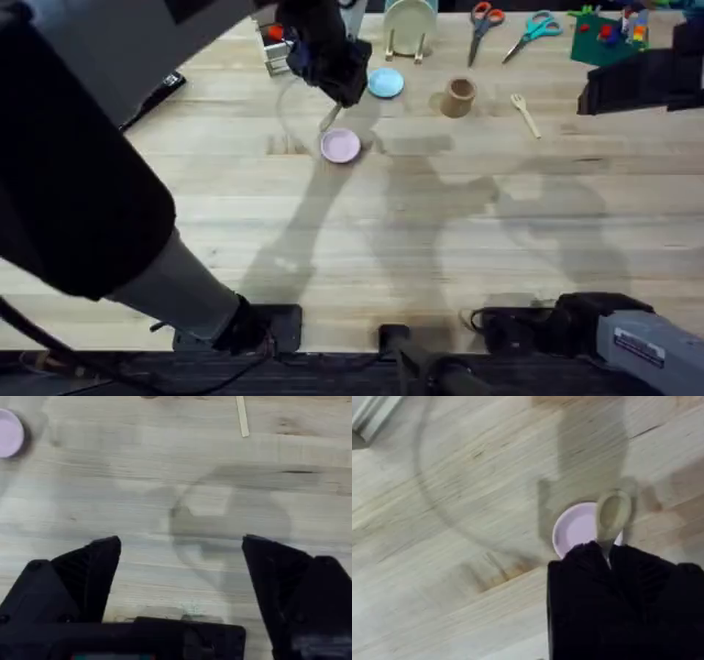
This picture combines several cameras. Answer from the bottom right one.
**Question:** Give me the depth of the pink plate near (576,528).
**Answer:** 301 mm

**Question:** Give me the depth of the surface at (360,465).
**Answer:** 292 mm

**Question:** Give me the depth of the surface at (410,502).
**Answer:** 304 mm

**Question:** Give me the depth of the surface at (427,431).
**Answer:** 278 mm

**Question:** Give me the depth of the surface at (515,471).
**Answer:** 288 mm

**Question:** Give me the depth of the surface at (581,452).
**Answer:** 279 mm

